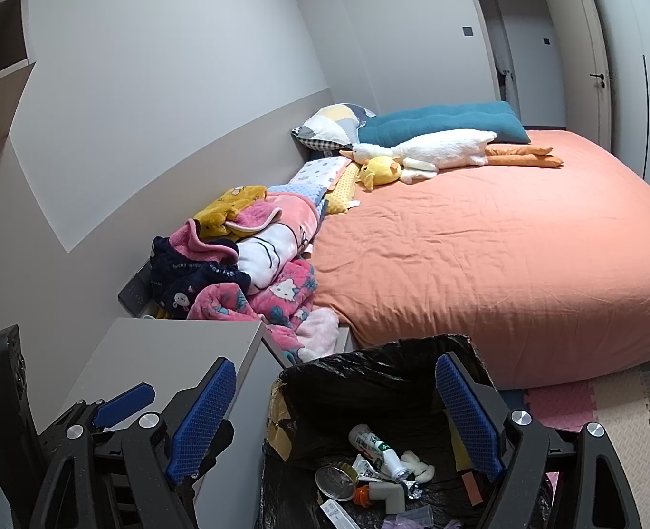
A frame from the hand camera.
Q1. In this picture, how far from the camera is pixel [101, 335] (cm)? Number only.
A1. 57.2

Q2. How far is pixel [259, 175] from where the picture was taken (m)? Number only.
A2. 1.323

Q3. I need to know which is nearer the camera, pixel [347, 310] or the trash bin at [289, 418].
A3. trash bin at [289, 418]

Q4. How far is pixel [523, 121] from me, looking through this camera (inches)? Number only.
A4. 109.3

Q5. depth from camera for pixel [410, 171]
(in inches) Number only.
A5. 52.0

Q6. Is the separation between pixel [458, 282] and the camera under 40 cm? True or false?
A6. False.

